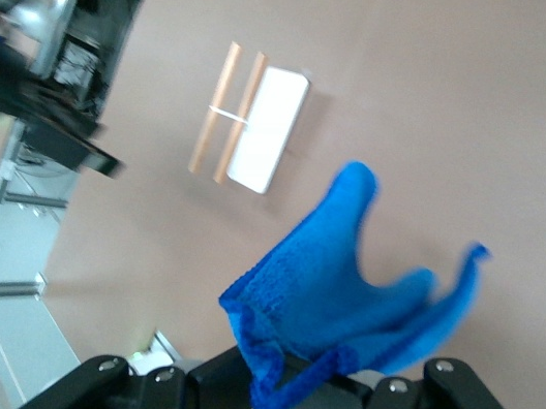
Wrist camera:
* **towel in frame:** Yes
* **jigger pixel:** Not in view
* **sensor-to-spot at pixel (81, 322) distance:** 113 centimeters
